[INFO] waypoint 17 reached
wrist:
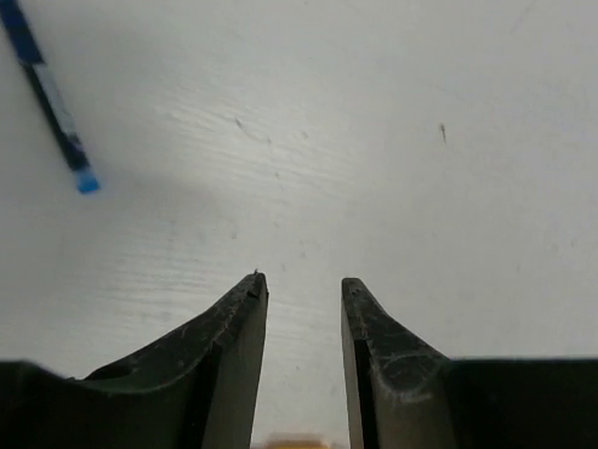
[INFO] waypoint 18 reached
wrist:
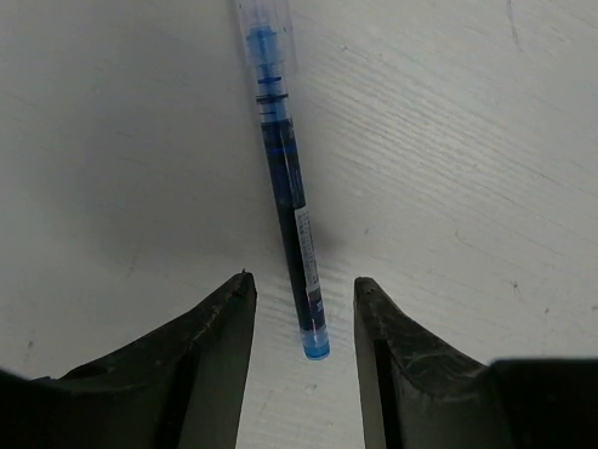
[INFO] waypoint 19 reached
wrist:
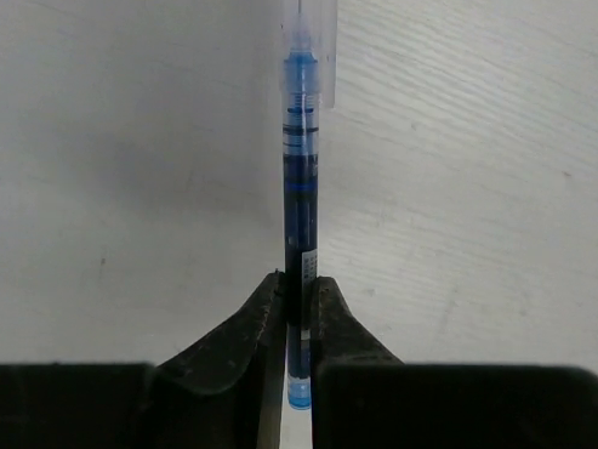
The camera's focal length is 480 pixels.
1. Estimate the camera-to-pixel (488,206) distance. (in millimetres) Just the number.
178
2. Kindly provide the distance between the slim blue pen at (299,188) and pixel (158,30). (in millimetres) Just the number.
74
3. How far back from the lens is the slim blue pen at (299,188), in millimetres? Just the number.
125
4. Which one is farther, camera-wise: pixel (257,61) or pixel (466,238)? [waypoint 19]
pixel (466,238)
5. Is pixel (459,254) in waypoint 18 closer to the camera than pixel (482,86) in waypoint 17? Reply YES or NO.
YES.
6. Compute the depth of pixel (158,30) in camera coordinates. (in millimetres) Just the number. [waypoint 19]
154
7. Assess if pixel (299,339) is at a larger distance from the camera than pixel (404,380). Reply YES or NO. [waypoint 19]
YES.
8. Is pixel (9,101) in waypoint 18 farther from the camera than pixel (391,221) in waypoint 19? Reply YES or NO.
NO.
